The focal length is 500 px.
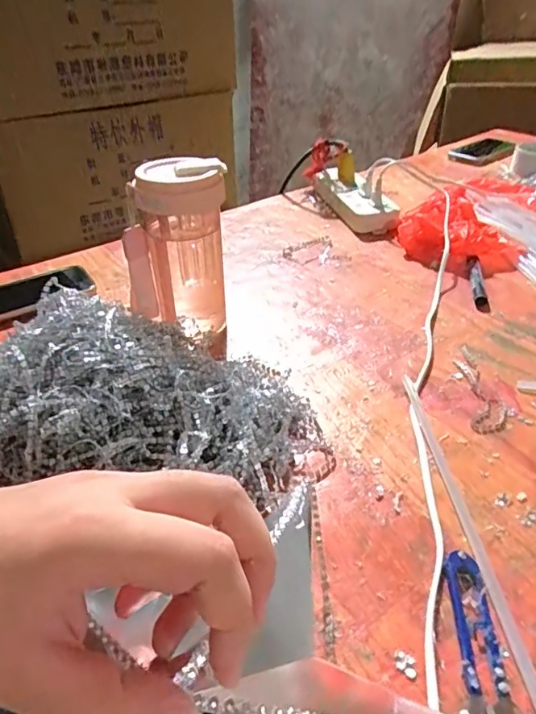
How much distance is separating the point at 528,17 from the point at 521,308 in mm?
2381

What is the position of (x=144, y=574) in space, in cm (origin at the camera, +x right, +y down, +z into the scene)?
(-3.8, 6.6, 15.2)

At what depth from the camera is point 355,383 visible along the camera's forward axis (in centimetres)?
47.1

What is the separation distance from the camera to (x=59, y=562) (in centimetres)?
15.0

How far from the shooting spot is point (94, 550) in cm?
15.0

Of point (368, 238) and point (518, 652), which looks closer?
point (518, 652)

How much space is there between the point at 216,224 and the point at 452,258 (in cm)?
31.5

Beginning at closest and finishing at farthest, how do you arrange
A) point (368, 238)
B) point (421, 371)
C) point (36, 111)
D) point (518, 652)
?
point (518, 652)
point (421, 371)
point (368, 238)
point (36, 111)

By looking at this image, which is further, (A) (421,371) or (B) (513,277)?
(B) (513,277)

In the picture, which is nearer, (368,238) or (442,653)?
(442,653)

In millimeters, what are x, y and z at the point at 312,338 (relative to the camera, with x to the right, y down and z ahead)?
(48, -20, 538)

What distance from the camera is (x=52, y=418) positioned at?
1.208ft

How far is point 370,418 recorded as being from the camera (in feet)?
1.414

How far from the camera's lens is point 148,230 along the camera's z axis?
48.1cm

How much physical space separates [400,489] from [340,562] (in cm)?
7.7

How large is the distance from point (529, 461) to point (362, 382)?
0.500ft

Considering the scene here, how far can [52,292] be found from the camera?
0.428 metres

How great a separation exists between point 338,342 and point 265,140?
2287 mm

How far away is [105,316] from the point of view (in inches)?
16.38

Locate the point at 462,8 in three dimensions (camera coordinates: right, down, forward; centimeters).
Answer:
(85.7, -153.9, 220.5)

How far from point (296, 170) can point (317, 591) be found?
28.34 inches

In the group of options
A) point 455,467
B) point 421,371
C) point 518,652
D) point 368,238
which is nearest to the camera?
point 518,652

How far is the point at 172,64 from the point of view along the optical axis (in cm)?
147.4
